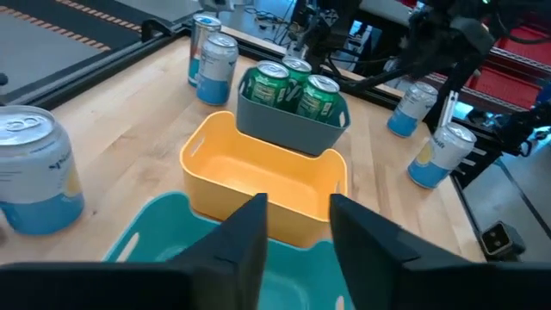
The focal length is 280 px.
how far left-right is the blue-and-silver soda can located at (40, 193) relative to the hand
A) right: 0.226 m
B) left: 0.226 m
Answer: B
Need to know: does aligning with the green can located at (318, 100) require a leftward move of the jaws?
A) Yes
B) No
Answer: B
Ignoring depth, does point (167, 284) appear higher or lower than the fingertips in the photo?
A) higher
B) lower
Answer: B
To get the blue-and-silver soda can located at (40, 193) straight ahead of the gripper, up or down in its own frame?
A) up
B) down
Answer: B
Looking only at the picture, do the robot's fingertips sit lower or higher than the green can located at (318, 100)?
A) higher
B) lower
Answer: B
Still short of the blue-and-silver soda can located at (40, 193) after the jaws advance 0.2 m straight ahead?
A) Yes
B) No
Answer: B
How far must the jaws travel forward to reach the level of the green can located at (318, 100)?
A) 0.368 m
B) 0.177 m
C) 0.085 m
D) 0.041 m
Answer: A
